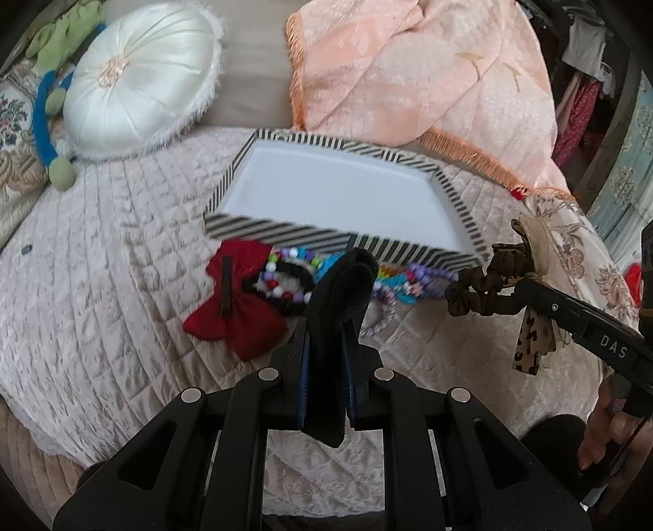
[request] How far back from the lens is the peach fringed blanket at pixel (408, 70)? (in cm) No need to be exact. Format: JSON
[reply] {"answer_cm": 38}
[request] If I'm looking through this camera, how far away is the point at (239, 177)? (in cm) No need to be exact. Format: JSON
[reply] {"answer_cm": 32}
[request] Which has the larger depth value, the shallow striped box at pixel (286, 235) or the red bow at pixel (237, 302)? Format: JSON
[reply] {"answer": "shallow striped box"}
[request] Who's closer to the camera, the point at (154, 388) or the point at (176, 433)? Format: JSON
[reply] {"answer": "point at (176, 433)"}
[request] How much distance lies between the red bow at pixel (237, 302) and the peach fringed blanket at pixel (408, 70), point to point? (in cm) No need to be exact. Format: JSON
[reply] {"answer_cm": 54}
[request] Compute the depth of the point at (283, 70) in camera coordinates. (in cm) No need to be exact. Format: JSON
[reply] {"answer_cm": 41}
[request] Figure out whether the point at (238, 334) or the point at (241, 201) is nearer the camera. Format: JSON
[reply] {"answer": "point at (238, 334)"}
